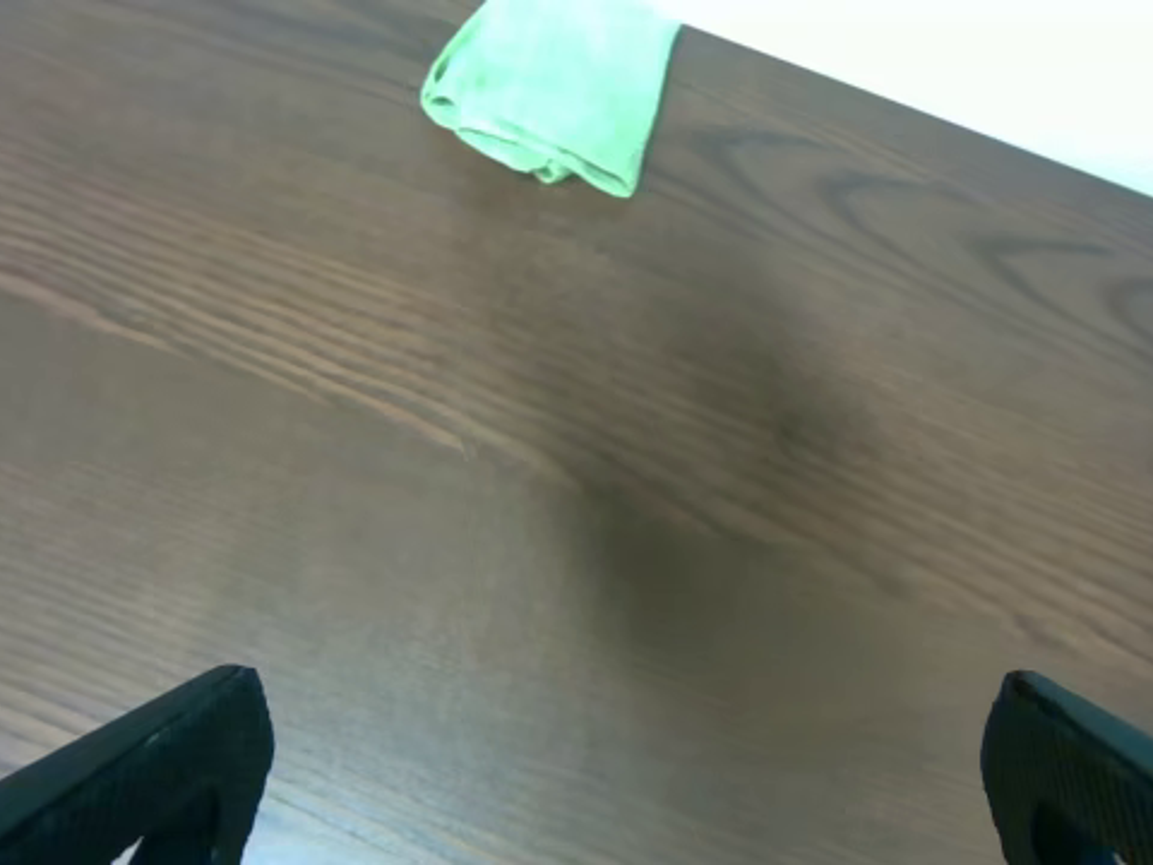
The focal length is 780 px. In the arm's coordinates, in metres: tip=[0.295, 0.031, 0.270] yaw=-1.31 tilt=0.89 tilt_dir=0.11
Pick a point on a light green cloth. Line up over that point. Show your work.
Light green cloth: pixel (544, 87)
Where the gripper would land: (501, 758)
Offset right in the image ≈ -0.002 m
Offset up in the image ≈ 0.357 m
Image right, in the arm's axes = (cos(yaw), sin(yaw)) = (cos(-1.31), sin(-1.31)) = (0.258, -0.966)
Image up, in the arm's axes = (-sin(yaw), cos(yaw)) = (0.966, 0.258)
Move = offset right × image right + offset up × image up = -0.002 × (0.258, -0.966) + 0.357 × (0.966, 0.258) = (0.344, 0.094) m
Target = tip + move = (0.295, 0.031) + (0.344, 0.094) = (0.639, 0.125) m
Length of the move = √(0.344² + 0.094²) = 0.357 m
Lined up already (within 0.02 m)? 0.357 ≥ 0.02, so no
